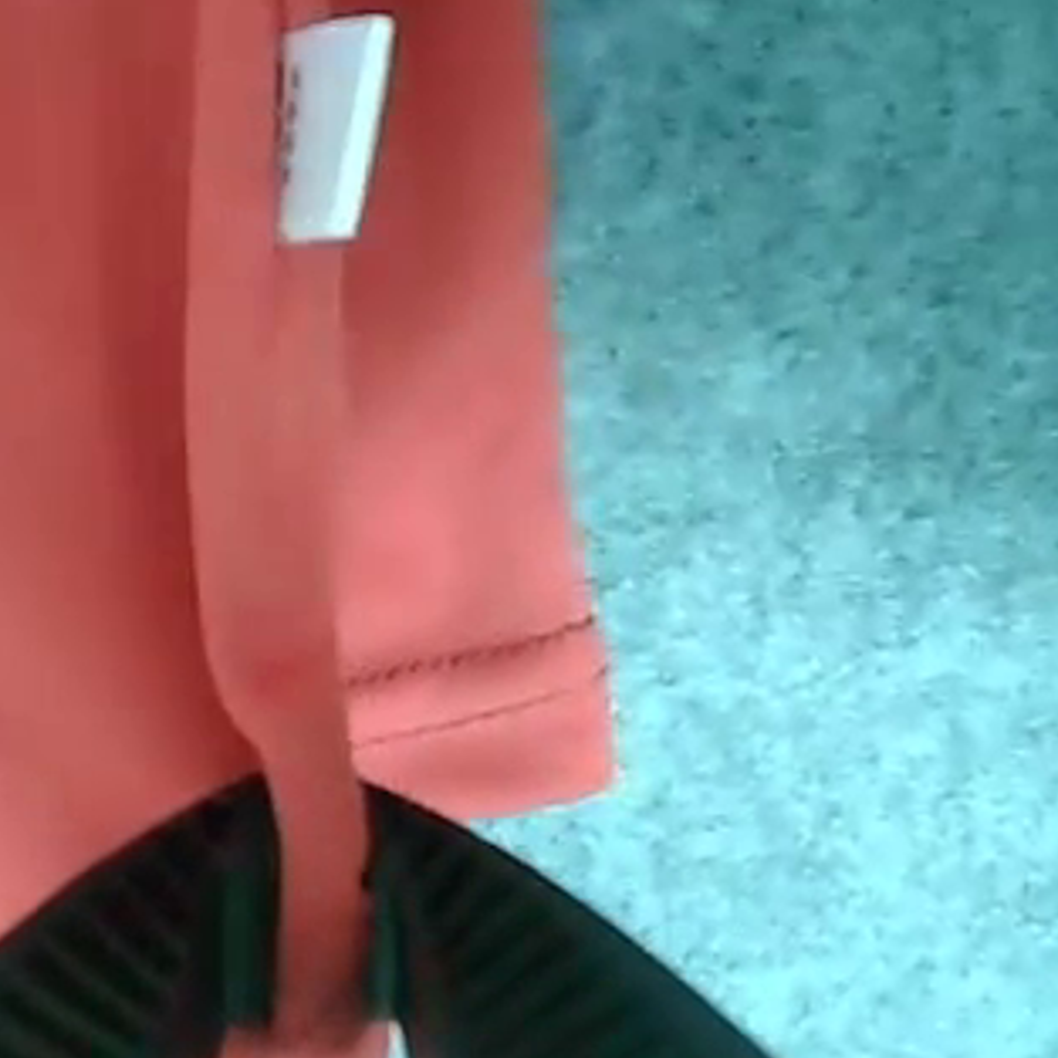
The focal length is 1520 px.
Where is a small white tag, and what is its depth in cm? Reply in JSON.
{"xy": [332, 86], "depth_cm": 12.0}
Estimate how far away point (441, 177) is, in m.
0.15
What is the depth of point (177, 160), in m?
0.13
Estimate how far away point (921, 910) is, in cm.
19.6
